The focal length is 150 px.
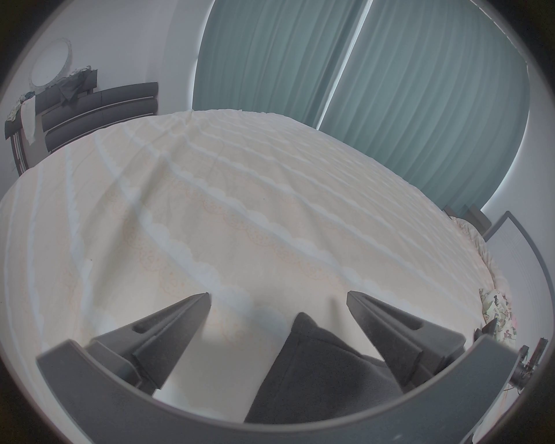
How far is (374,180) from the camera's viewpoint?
423 millimetres

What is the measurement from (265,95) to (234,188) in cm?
145.3

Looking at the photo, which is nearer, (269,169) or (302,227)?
(302,227)

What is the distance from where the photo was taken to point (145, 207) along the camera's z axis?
0.392ft

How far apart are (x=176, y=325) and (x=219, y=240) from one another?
0.078 meters

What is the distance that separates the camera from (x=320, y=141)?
0.571 meters

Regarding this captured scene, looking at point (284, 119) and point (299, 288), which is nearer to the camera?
point (299, 288)

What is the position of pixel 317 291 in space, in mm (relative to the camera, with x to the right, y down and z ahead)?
(35, 59, 118)

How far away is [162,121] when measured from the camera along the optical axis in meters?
0.293

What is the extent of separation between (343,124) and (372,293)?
131.0cm

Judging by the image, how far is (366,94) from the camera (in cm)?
80.3

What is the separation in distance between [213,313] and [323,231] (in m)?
0.138

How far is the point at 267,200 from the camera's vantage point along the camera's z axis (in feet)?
0.604

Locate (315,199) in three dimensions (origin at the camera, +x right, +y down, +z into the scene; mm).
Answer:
(58, -35, 220)

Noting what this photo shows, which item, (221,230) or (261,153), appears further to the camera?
(261,153)

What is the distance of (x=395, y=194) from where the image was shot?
16.18 inches

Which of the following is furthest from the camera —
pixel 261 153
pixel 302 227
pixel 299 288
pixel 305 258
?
pixel 261 153

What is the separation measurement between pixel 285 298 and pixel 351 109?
1.362 meters

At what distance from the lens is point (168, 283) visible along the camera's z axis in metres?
0.088

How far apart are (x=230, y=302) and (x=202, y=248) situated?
4.9 cm

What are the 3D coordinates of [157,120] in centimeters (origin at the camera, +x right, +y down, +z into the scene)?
(-31.9, -27.5, 29.1)

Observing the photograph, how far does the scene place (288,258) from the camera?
0.134 m

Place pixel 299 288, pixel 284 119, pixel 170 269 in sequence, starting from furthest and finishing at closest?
1. pixel 284 119
2. pixel 299 288
3. pixel 170 269
